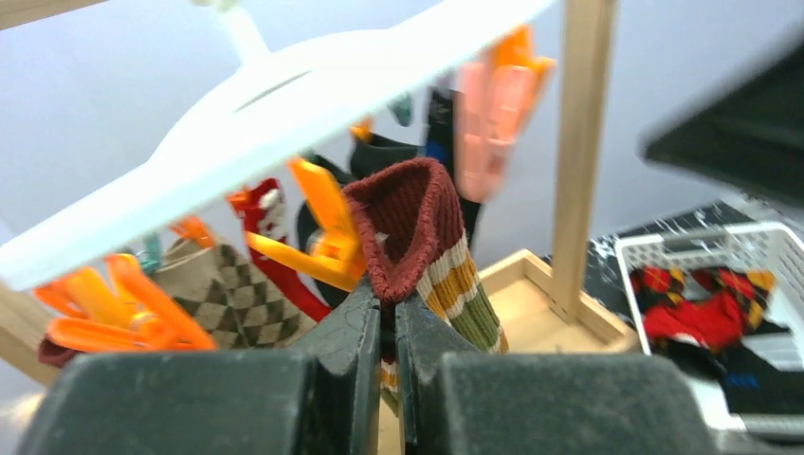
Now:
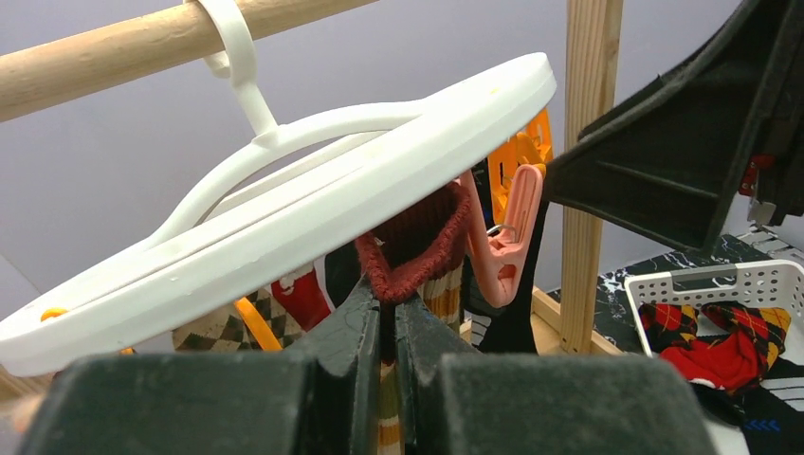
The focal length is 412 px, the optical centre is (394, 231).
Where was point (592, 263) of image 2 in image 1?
[583, 227]
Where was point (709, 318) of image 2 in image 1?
[697, 281]
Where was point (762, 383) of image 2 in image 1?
[744, 341]
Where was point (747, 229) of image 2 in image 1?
[738, 196]
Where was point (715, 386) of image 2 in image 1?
[699, 344]
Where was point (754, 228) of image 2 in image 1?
[744, 195]
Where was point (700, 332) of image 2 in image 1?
[686, 293]
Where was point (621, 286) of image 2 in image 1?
[612, 252]
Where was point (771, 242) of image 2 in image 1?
[761, 208]
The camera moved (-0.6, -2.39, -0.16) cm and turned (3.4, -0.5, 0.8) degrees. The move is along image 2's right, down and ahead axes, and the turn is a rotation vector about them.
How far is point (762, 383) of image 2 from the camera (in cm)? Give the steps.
Same point in image 1: (744, 341)
Lens distortion: small
Without the rotation = (744, 341) rotated by (-3.4, 0.5, -0.8) degrees = (758, 364)
Shift in y = 364 − 383 = -19 px
Pixels from centre = 364 − 231 = 133 px
Depth = (focal length × move down − pixels from centre × move ahead) ÷ shift = (412 × (-2.39) − 133 × (-0.16)) ÷ (-19) = (-984.68 − (-21.28)) ÷ (-19) = -963.4 ÷ (-19) = 50.7 cm
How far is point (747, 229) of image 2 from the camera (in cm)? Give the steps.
Same point in image 1: (738, 196)
Lens distortion: small
Without the rotation = (738, 196) rotated by (-3.4, 0.5, -0.8) degrees = (743, 216)
Shift in y = 216 − 229 = -13 px
Pixels from centre = 216 − 231 = -15 px
Depth = (focal length × move down − pixels from centre × move ahead) ÷ shift = (412 × (-2.39) − (-15) × (-0.16)) ÷ (-13) = (-984.68 − 2.4) ÷ (-13) = -987.08 ÷ (-13) = 75.9 cm
